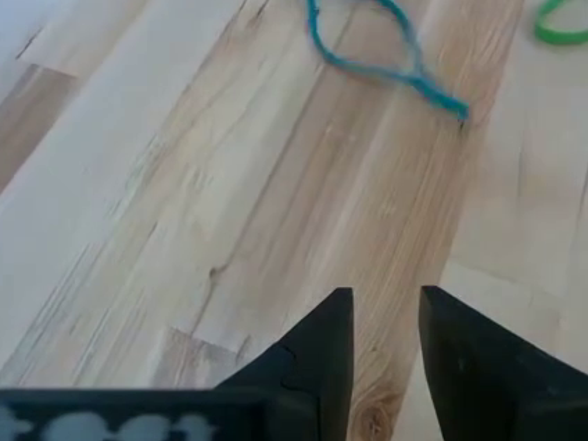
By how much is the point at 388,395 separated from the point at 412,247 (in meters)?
0.054

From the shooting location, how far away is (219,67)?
212 mm

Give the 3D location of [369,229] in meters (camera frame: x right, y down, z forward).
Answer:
(0.029, 0.003, 0.171)

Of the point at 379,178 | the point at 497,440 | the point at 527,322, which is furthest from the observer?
the point at 379,178

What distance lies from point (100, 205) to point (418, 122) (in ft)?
0.440

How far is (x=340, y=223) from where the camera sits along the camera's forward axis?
0.173 m

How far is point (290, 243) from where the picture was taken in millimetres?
172

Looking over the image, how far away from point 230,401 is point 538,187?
171mm

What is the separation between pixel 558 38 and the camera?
0.199 metres

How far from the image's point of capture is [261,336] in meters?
0.159

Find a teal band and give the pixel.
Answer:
(441, 99)

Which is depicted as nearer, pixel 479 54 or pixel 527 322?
pixel 527 322

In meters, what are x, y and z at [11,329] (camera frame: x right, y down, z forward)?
(-0.099, 0.039, 0.171)

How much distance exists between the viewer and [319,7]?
0.730 ft

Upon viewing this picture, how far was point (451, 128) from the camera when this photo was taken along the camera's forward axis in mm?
186

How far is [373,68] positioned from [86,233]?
0.139 meters

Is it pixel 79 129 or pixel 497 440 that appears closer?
pixel 497 440

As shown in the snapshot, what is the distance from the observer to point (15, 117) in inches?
8.32
